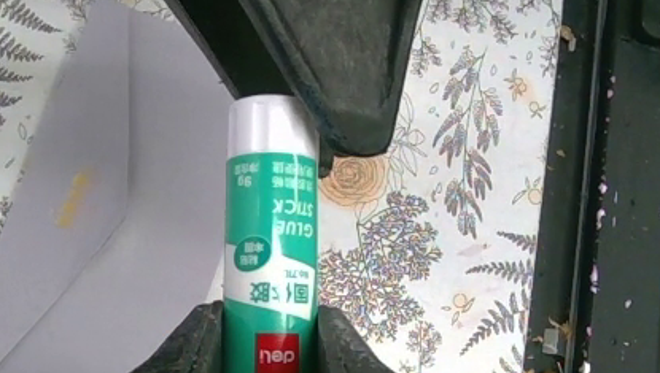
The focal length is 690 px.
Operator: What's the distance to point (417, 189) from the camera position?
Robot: ~14.8 inches
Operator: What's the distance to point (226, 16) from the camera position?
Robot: ~6.6 inches
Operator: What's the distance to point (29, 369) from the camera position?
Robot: ~12.6 inches
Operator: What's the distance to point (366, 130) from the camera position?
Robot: ~5.4 inches
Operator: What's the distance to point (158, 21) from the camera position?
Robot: ~14.8 inches
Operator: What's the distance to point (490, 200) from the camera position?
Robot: ~15.0 inches
